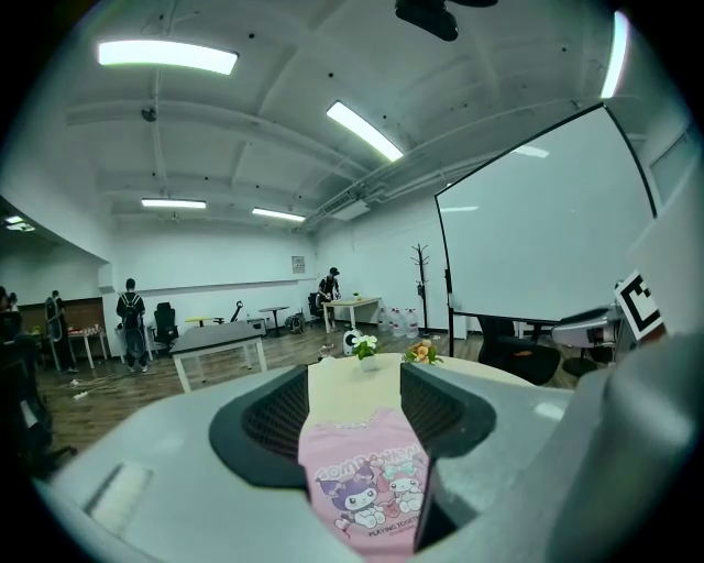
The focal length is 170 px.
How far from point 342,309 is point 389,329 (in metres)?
1.767

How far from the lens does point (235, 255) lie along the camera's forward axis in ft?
12.409

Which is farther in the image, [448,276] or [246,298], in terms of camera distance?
[246,298]

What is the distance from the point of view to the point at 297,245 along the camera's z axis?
5.096 meters

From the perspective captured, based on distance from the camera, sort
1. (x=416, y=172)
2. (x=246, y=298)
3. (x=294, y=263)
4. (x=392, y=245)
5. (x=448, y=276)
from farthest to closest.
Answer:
1. (x=294, y=263)
2. (x=246, y=298)
3. (x=392, y=245)
4. (x=416, y=172)
5. (x=448, y=276)

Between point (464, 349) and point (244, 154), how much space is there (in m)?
4.550

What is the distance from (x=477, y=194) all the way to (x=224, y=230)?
503.4 cm

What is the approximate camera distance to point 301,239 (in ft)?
17.144

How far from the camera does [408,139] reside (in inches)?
90.04

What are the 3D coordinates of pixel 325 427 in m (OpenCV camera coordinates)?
(-0.075, 0.365, 0.344)

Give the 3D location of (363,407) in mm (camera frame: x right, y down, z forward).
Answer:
(26, 359, 420)

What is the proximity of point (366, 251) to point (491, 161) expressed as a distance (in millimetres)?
3415

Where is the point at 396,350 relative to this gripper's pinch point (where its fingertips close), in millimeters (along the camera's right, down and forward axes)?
(658, 998, 2394)

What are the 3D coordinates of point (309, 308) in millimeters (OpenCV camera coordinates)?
(-1410, 759, 5085)

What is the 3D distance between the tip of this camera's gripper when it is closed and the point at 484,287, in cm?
106.1

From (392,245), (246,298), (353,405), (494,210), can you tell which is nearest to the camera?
(353,405)

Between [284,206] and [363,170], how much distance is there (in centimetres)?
195.9

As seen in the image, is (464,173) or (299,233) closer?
(464,173)

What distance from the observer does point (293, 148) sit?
205.2 centimetres

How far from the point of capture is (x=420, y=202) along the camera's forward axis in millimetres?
2998

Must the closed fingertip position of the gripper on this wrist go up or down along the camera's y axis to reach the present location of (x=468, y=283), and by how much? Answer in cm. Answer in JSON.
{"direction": "up", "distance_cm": 6.1}

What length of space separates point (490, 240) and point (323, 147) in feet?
8.896

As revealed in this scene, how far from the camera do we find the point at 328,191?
3.691m

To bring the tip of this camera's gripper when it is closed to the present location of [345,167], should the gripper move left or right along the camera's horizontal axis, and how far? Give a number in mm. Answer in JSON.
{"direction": "left", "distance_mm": 178}

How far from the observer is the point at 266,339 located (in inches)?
146.05

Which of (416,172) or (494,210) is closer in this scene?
(494,210)

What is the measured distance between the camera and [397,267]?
342.4cm
